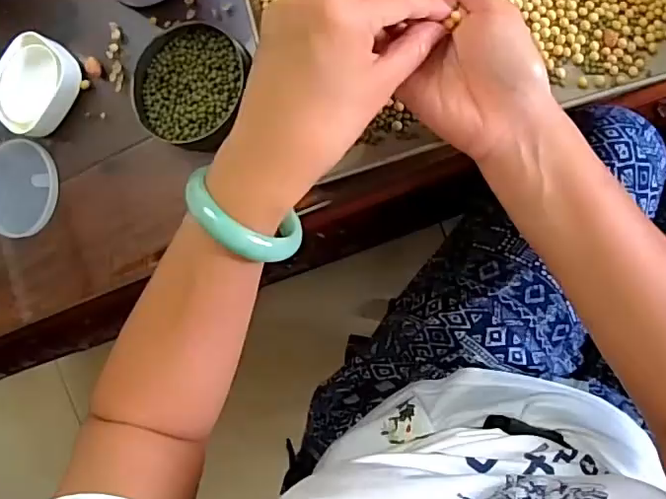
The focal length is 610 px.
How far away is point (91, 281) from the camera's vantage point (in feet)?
1.422

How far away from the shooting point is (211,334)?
340 mm

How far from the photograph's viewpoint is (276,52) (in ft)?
0.872

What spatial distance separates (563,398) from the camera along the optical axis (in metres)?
0.421

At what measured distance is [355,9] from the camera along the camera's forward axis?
253 millimetres

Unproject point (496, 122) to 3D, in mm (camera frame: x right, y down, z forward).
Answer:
(84, -65, 298)

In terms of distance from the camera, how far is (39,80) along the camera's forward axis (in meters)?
0.423

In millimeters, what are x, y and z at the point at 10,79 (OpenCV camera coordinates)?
(-260, -131, 421)

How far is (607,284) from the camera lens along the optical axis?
30.7cm

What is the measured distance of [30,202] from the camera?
0.424 metres

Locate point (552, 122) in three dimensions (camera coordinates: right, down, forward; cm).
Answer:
(11.4, -6.5, 29.5)

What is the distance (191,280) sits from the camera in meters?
0.312
